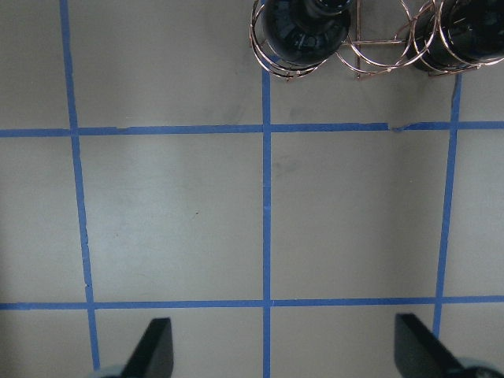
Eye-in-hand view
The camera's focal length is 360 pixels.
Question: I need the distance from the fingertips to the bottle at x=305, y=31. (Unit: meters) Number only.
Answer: 0.210

